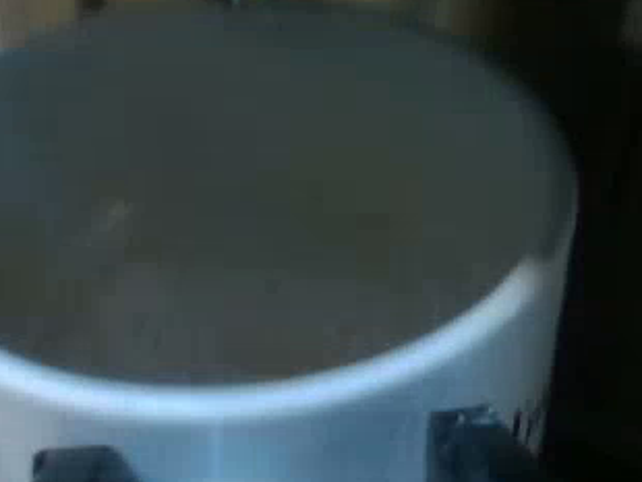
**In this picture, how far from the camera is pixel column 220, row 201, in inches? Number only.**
8.0

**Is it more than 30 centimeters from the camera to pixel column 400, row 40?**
No.

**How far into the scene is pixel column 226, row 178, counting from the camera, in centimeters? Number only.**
20.2

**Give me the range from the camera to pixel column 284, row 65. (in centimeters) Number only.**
19.5

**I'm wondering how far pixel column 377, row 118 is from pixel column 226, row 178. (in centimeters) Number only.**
2.6

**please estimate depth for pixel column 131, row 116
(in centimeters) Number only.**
19.2

